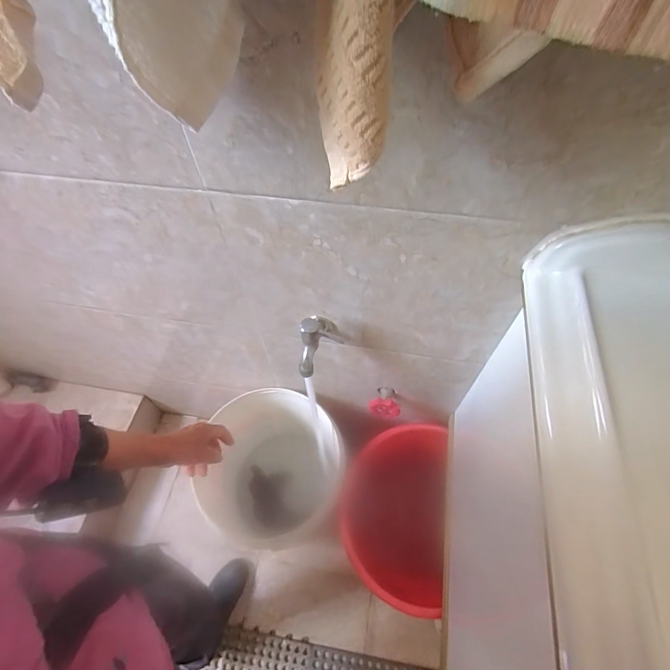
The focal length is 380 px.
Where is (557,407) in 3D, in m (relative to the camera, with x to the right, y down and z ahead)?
(0.242, 0.079, 0.417)

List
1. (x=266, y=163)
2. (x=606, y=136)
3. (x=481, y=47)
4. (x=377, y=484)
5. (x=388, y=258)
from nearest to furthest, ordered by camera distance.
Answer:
(x=481, y=47), (x=606, y=136), (x=266, y=163), (x=388, y=258), (x=377, y=484)

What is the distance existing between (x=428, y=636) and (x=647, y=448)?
0.793 m

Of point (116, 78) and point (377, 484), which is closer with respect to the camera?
point (116, 78)

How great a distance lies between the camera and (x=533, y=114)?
30.1 cm

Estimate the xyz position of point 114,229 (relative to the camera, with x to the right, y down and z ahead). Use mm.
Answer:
(-296, -141, 513)

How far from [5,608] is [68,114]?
1.349ft

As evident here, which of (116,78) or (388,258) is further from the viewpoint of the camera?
(388,258)

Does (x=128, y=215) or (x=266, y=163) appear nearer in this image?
(x=266, y=163)

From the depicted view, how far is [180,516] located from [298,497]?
0.334 meters

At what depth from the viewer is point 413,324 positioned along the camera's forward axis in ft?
1.870

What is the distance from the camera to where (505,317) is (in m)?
0.519

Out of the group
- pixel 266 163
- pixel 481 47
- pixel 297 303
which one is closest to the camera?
pixel 481 47

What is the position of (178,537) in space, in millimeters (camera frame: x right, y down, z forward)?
(-407, 527, 997)

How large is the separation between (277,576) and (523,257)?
3.082ft

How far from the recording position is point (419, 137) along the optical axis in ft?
1.093

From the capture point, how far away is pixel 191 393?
1.028 m

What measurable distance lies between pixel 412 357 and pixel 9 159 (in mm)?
601

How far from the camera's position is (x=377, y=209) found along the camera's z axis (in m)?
0.407

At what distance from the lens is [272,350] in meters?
0.729

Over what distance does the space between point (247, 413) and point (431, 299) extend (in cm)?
56.3

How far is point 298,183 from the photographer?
395mm

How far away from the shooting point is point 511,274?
448 millimetres
